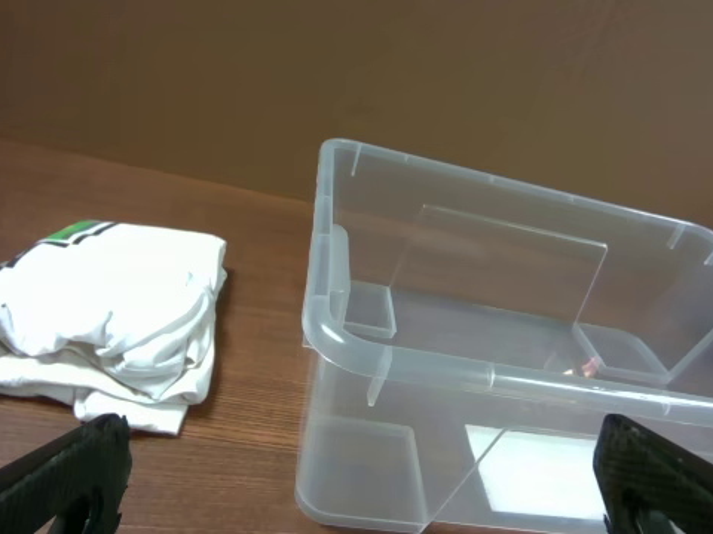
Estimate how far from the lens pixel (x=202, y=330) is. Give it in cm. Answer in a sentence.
The z-distance from the camera to pixel (x=202, y=330) is 32.8 cm.
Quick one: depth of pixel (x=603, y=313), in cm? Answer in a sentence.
Pixel (x=603, y=313) sits 50.8 cm from the camera.
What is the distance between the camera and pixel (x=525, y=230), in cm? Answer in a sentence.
Relative to the camera, pixel (x=525, y=230) sits at a depth of 45.8 cm.
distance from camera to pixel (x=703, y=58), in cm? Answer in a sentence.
Pixel (x=703, y=58) has a depth from the camera of 53.8 cm.
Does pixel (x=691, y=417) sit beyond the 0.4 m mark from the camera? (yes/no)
No.
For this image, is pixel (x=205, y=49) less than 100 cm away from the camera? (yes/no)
Yes.
